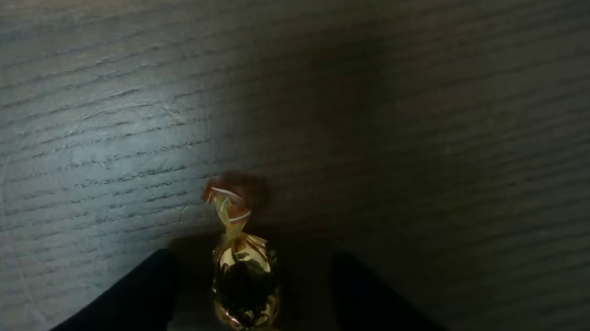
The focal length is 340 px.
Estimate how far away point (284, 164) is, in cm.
9.9
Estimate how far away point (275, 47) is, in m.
0.10
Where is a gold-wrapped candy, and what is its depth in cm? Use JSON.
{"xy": [245, 283], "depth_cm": 8.7}
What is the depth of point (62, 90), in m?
0.09
